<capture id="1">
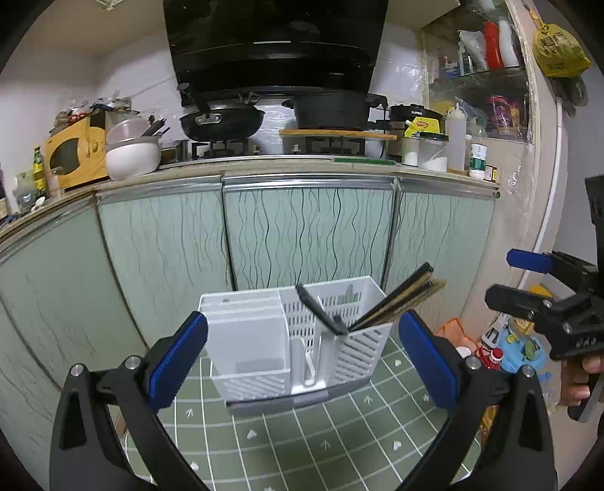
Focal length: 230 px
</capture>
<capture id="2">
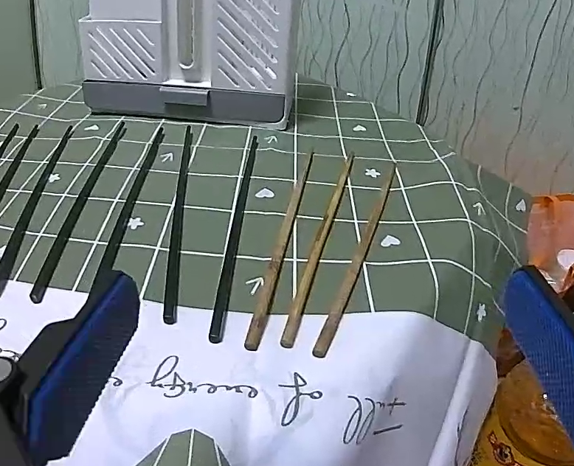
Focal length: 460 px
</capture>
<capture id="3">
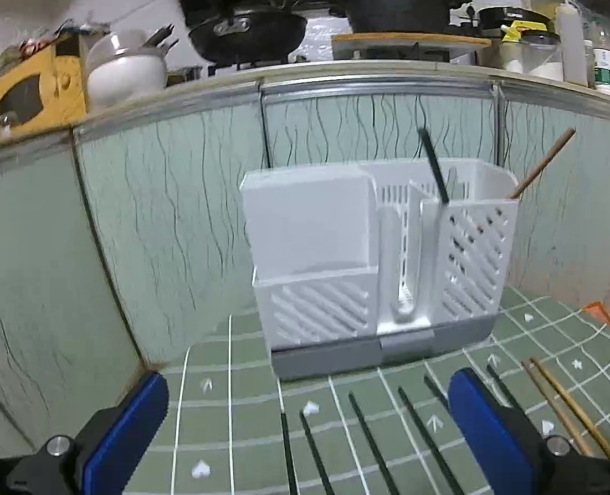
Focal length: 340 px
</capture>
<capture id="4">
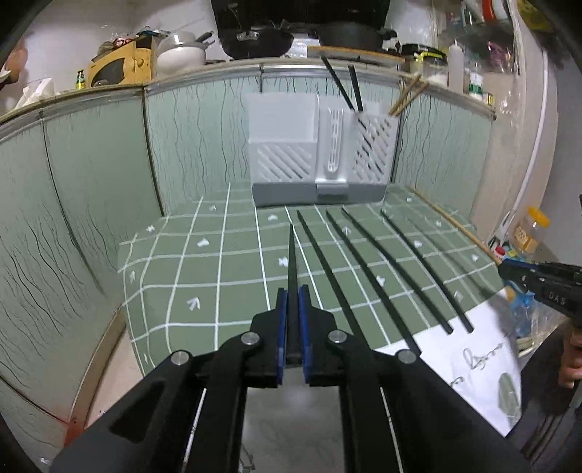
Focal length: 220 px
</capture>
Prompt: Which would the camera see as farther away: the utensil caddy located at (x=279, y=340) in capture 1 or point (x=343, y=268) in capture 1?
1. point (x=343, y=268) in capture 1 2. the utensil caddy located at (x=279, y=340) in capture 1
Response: 1. point (x=343, y=268) in capture 1

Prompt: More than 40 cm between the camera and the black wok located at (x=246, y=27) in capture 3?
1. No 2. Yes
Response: 2. Yes

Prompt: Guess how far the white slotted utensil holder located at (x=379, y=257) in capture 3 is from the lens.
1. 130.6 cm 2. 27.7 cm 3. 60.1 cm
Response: 2. 27.7 cm

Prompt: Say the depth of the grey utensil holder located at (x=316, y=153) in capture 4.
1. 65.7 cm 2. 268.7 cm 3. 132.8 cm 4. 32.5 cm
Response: 4. 32.5 cm

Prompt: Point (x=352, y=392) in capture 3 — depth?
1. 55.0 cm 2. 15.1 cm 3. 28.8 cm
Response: 3. 28.8 cm

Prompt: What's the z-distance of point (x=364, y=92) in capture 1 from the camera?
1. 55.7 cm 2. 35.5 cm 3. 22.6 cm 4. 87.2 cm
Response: 4. 87.2 cm

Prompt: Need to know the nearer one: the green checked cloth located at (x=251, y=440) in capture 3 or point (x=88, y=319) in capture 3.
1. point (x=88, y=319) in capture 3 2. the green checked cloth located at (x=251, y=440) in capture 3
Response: 2. the green checked cloth located at (x=251, y=440) in capture 3

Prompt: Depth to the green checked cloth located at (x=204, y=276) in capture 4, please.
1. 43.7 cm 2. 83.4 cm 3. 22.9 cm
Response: 3. 22.9 cm

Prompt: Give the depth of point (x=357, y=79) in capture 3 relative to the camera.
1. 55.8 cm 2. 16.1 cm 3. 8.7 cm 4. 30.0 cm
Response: 1. 55.8 cm

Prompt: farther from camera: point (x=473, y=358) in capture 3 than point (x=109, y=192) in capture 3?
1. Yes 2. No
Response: 2. No

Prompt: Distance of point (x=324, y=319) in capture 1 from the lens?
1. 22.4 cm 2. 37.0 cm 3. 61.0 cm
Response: 1. 22.4 cm

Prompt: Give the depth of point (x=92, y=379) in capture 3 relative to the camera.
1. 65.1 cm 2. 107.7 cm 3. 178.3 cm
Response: 1. 65.1 cm

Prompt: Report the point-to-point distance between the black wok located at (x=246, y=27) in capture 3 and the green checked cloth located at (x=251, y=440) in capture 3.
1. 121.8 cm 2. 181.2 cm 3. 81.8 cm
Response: 3. 81.8 cm

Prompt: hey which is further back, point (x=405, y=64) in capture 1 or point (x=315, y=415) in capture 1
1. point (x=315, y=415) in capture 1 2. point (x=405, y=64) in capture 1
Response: 2. point (x=405, y=64) in capture 1

